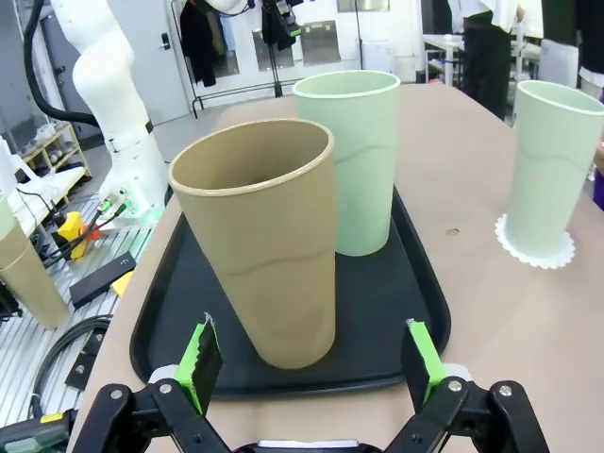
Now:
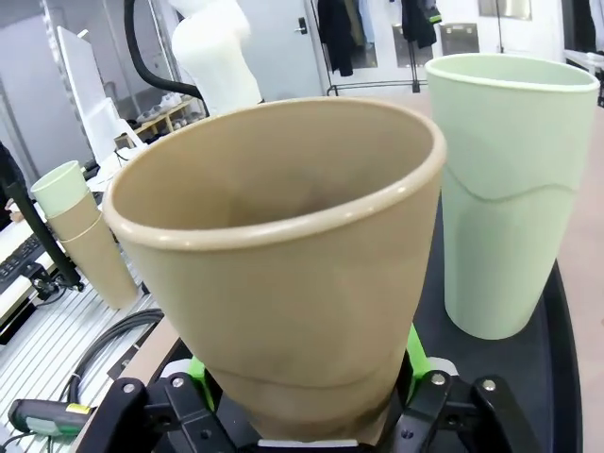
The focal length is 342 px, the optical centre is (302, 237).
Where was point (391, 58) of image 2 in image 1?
[252, 64]
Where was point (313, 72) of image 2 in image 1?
[178, 85]
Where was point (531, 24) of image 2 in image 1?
[390, 14]
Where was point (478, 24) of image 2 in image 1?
[337, 20]
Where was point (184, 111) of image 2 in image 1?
[58, 142]
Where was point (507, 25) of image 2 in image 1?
[365, 18]
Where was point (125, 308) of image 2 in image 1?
[61, 325]
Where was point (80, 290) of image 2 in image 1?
[20, 315]
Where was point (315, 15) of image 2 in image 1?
[178, 29]
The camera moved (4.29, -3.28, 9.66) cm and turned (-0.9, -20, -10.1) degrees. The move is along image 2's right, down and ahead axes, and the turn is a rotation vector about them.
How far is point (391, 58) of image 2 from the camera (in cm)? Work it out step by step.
Match in image 1: (252, 64)
Lens distortion: too large to triangulate
Estimated depth ≈ 336.5 cm
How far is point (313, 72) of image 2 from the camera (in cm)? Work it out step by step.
Match in image 1: (178, 85)
Lens distortion: too large to triangulate
Estimated depth ≈ 375.4 cm
